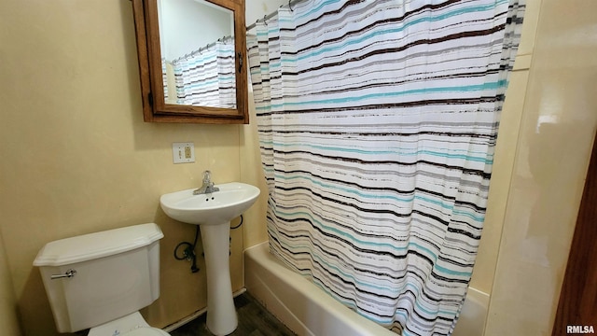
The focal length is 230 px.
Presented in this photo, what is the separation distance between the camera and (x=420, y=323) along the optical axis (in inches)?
38.7

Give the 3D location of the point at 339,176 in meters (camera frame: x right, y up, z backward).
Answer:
(0.22, -0.05, -1.20)

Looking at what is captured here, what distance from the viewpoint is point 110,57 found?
1094 millimetres

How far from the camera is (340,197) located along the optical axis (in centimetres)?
121

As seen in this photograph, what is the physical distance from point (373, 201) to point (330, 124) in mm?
448

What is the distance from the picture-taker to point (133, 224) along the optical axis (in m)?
1.25

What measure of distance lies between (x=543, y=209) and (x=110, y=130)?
5.12 ft

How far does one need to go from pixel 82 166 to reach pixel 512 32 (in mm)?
1817

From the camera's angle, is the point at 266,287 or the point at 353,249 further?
the point at 266,287

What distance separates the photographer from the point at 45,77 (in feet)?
3.17

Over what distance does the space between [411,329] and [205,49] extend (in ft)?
6.05

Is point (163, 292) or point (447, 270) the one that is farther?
point (163, 292)

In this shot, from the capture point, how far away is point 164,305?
4.73 ft

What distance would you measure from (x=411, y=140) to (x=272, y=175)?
941 millimetres

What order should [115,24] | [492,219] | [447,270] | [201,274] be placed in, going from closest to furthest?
[447,270]
[115,24]
[492,219]
[201,274]

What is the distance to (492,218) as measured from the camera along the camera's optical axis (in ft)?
4.34

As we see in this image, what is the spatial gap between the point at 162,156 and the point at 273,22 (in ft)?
3.40

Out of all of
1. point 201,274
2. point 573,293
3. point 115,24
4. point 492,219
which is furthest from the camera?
point 201,274

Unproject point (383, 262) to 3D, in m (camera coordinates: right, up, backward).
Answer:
(0.40, -0.44, -1.07)

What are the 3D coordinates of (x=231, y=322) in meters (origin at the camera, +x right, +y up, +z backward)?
(-0.43, -0.99, -1.45)

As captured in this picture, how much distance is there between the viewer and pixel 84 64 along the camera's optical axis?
1037 millimetres

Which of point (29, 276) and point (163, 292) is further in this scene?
point (163, 292)

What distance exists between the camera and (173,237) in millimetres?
1412
